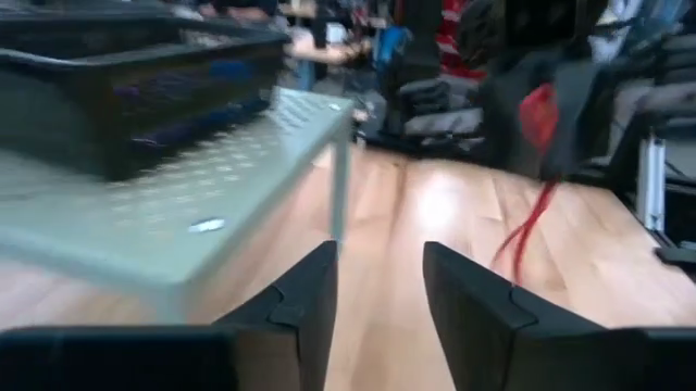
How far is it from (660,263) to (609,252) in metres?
0.056

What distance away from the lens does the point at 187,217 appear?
135mm

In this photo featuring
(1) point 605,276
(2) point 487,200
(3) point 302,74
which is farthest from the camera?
(3) point 302,74

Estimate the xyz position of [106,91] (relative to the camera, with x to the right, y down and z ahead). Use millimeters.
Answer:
(-88, -38, 125)

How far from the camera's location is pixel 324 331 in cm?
8.3

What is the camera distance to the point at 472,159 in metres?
0.592

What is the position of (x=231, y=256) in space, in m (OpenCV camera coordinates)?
(-0.046, 0.022, 0.134)

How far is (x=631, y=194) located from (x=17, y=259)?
0.692 meters

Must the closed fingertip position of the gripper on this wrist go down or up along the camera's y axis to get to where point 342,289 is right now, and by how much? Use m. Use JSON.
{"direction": "down", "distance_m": 0.064}

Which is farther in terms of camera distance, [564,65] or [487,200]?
[487,200]

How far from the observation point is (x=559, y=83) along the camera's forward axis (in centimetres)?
19.0

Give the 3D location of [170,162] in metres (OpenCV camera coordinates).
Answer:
(-0.088, -0.018, 0.172)

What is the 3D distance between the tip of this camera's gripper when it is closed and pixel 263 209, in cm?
6.9

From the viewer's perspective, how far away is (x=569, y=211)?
0.489 metres

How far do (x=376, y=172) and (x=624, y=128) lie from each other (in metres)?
0.382

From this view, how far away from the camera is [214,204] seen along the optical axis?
145 mm

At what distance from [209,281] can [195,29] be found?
0.212m

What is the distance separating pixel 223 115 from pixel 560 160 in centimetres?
17.4

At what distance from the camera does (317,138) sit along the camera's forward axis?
0.218 metres

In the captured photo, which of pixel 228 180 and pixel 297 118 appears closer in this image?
pixel 228 180

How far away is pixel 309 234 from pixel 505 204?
0.279 m

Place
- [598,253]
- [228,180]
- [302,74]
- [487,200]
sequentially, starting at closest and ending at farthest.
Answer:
[228,180] → [598,253] → [487,200] → [302,74]

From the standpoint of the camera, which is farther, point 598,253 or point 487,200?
point 487,200

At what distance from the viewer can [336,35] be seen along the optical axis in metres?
1.964

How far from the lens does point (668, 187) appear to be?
0.544 m

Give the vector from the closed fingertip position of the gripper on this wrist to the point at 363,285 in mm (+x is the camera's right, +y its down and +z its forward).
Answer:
(2, 61, 218)

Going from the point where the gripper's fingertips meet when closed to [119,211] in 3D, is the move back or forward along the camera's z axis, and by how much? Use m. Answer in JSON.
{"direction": "forward", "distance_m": 0.026}
